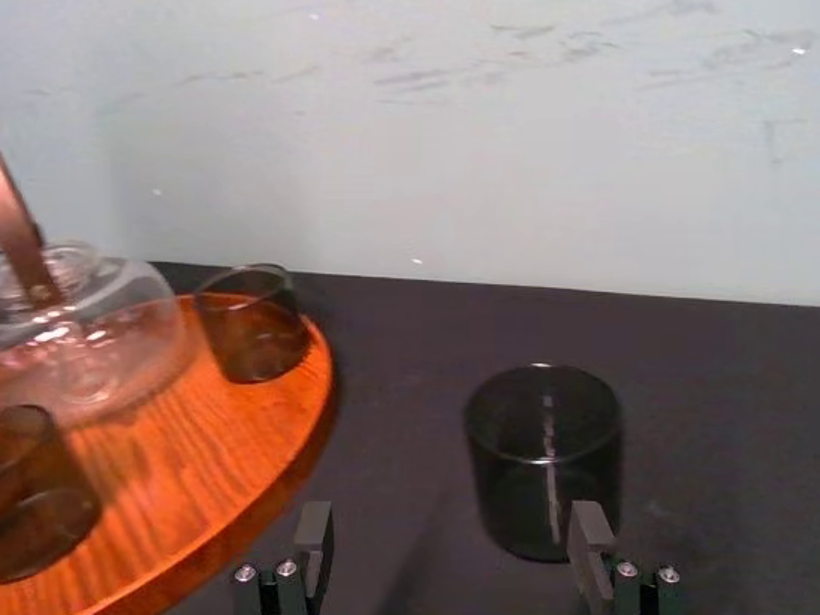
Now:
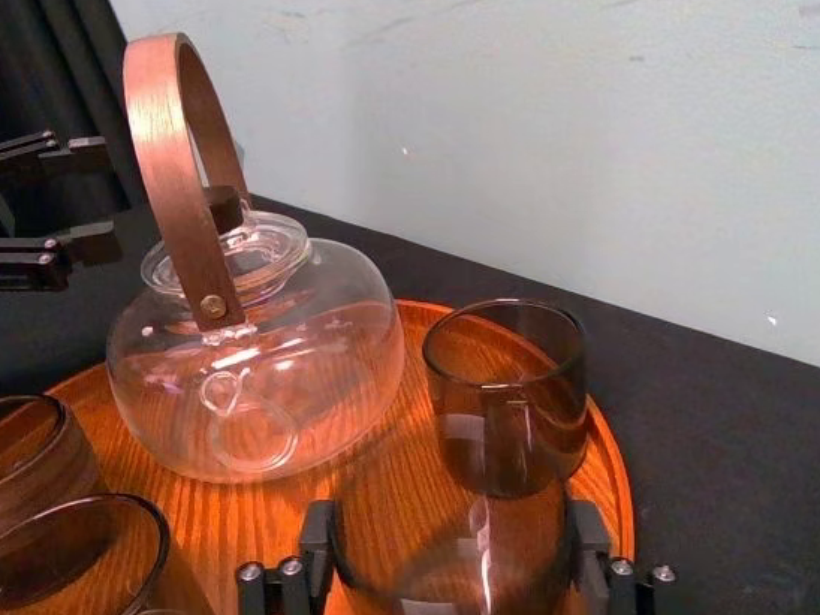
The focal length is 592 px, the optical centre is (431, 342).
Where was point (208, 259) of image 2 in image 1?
[34, 263]
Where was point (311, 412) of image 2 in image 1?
[123, 363]
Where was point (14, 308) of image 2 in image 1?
out of view
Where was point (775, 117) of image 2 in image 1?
[381, 141]
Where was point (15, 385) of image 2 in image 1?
out of view
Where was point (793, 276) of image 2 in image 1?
[418, 231]
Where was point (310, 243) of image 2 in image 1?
[99, 257]
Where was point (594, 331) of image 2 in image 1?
[317, 291]
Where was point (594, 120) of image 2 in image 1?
[286, 153]
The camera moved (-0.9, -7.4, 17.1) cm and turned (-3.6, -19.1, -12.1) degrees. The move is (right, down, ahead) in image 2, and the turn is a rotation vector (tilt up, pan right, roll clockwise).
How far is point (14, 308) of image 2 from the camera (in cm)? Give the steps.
In image 1: out of view, so can't triangulate
Depth: about 51.3 cm
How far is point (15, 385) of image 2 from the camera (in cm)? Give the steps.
In image 1: out of view, so can't triangulate
Depth: about 39.7 cm
